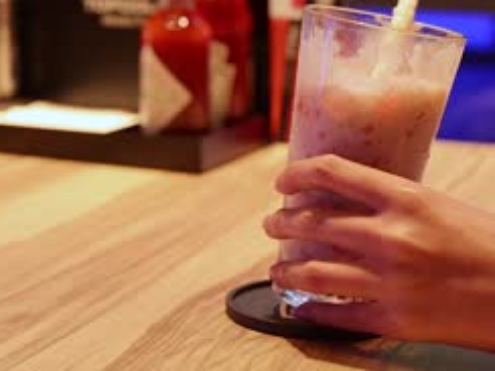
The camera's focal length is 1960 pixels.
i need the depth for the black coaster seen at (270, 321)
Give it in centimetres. Around 98.7 centimetres
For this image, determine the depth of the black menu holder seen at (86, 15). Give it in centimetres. Around 154.8 centimetres
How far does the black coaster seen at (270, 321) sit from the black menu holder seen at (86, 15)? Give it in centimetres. Around 59.6 centimetres
